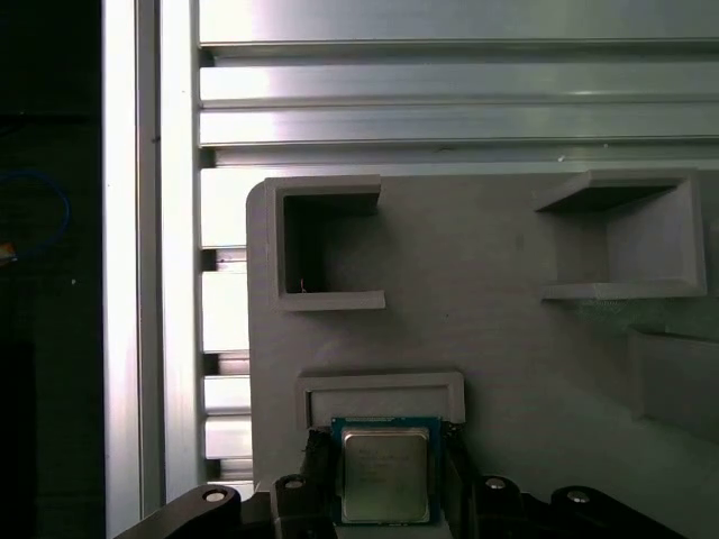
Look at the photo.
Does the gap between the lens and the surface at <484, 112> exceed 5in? yes
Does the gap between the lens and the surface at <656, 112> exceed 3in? yes
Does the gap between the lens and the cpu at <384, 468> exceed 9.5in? no
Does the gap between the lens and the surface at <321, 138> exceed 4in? yes
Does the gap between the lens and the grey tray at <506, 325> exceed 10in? no
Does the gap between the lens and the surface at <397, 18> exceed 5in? yes
